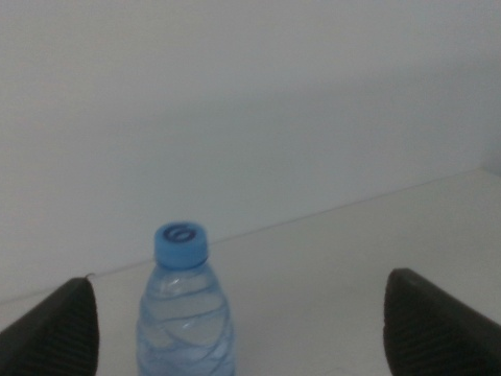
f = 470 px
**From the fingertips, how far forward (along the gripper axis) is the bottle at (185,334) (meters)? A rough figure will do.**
approximately 0.13 m

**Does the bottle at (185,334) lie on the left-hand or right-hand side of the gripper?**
left

